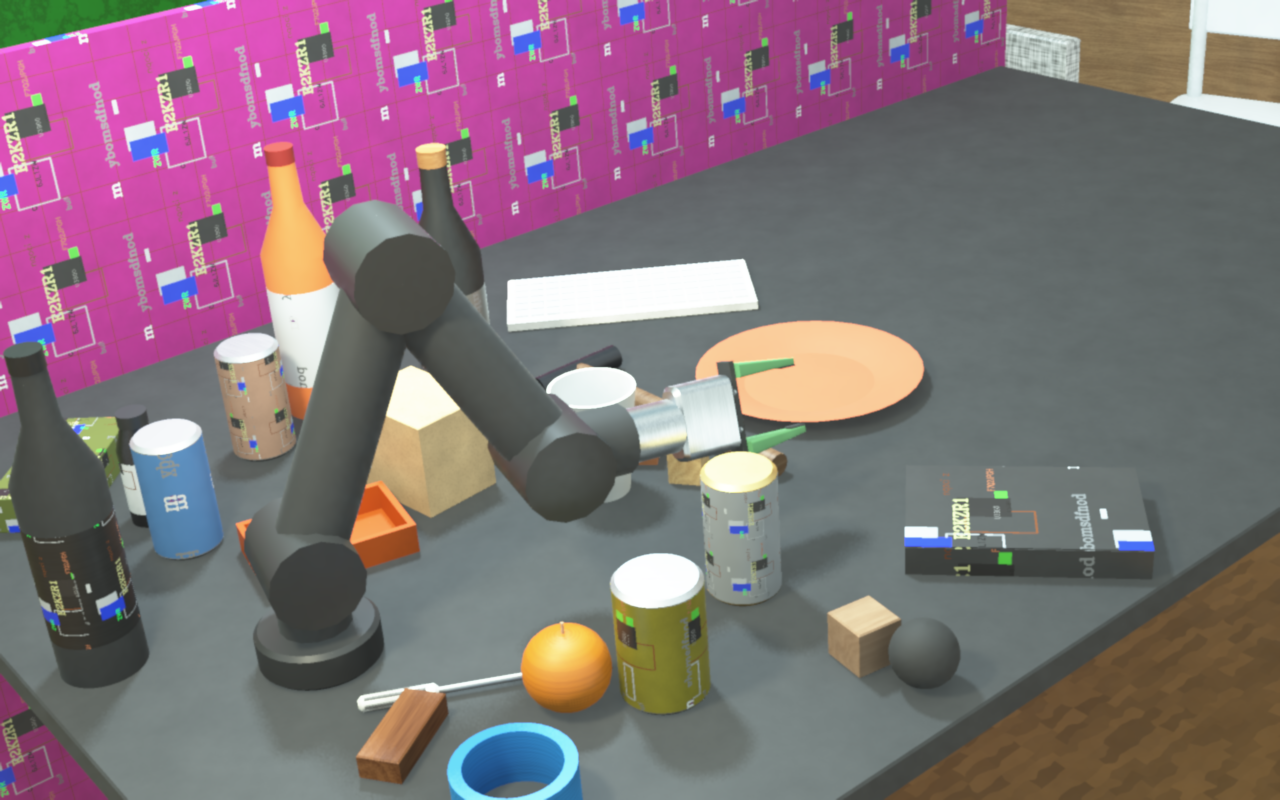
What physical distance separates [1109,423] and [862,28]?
3.550 ft

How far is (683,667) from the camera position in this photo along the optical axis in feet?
4.328

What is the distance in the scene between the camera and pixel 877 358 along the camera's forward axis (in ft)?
6.118

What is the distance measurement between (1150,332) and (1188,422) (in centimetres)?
21.5

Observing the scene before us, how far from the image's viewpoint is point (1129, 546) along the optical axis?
57.37 inches

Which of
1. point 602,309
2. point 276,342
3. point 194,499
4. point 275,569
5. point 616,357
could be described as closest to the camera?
point 275,569

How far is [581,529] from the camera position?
1.603 m

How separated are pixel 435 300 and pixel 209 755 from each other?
404 mm

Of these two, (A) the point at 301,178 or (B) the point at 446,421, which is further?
(A) the point at 301,178

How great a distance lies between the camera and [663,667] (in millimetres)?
1315

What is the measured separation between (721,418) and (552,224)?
2.936 ft

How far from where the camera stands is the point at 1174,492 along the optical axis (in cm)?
158.7

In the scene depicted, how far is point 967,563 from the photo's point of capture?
4.859 feet

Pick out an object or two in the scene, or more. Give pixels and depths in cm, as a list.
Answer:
- cube (861, 635): 134.7 cm
- ball (924, 653): 131.5 cm

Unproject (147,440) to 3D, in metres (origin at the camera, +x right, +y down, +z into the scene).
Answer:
(-0.458, 0.038, 1.564)

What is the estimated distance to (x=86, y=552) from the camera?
54.11 inches

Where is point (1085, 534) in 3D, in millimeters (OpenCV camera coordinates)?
(392, 118, 1479)

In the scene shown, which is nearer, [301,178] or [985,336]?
[985,336]
